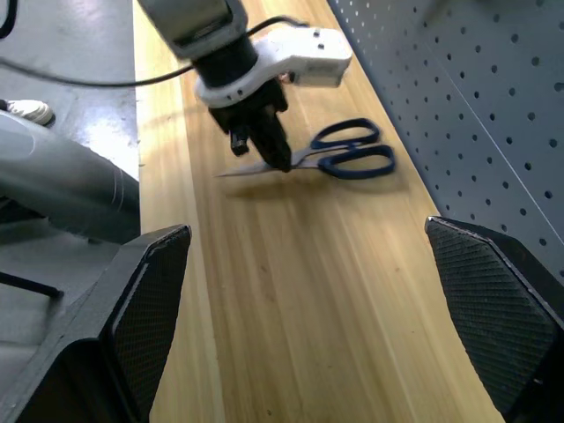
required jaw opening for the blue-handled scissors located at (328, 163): 9.4 centimeters
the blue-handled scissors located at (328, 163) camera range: 35.8 centimeters
